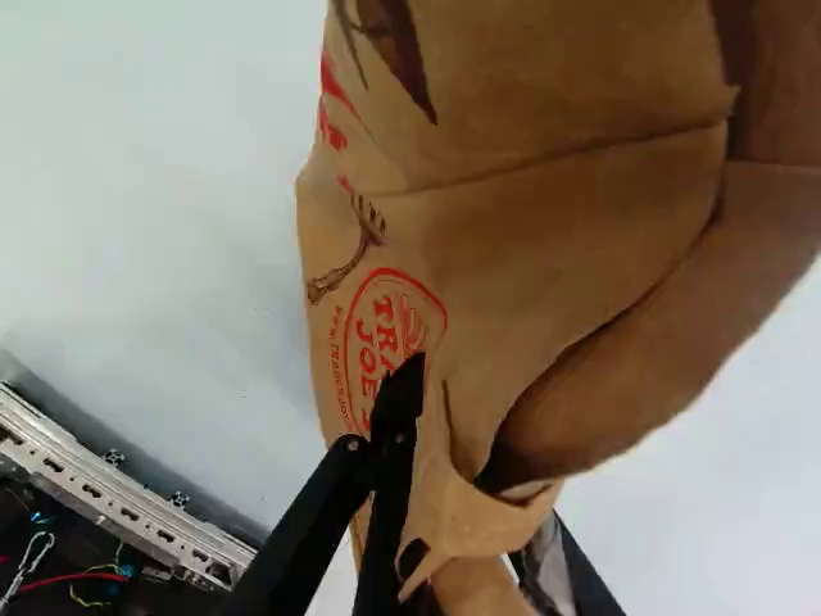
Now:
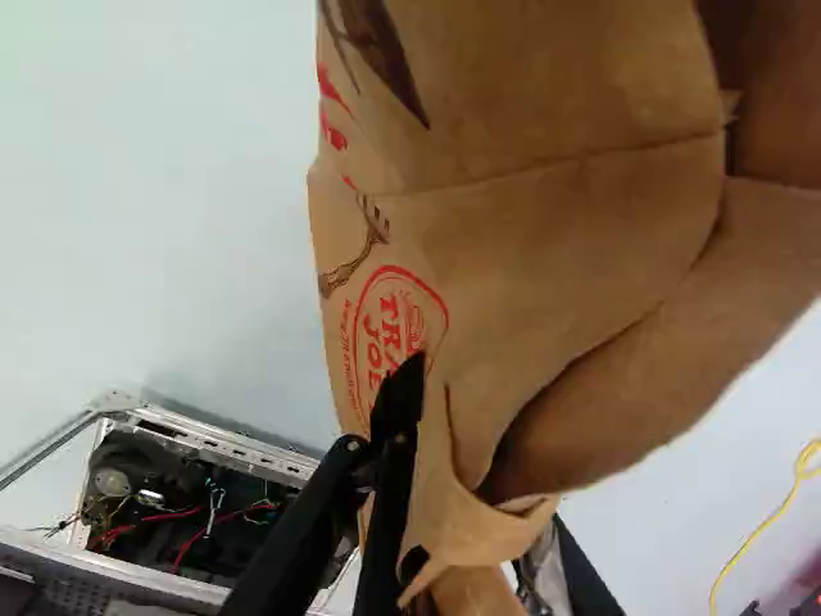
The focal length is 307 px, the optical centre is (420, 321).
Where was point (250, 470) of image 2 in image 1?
[100, 522]
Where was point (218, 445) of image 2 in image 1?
[64, 472]
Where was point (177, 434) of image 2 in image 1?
[7, 438]
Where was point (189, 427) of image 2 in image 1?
[28, 432]
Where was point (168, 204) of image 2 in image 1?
[107, 91]
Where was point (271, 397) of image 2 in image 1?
[173, 418]
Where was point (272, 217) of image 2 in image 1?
[260, 169]
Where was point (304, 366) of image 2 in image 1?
[235, 393]
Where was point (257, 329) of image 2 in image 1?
[182, 320]
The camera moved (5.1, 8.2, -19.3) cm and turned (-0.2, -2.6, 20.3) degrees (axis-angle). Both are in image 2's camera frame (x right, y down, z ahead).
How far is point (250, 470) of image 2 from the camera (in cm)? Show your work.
Match in image 1: (100, 522)
Lens distortion: too large to triangulate
Estimated depth ≈ 56.0 cm
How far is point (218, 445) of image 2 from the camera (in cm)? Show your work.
Match in image 1: (64, 472)
Lens distortion: too large to triangulate
Estimated depth ≈ 55.3 cm
